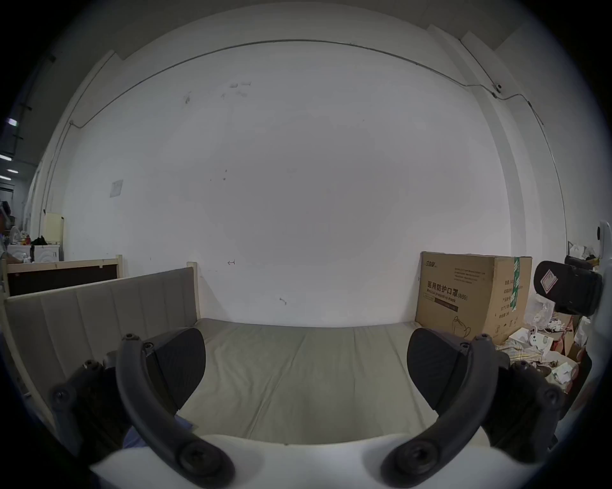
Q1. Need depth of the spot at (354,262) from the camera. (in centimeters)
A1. 108.1 centimeters

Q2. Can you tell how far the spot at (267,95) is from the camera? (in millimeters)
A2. 1072 millimeters

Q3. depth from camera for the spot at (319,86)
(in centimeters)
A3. 107.2 centimeters

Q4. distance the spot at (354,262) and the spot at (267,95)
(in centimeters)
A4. 140.5 centimeters

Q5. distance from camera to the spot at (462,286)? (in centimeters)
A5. 68.4 centimeters

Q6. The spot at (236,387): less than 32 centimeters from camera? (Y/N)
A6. N

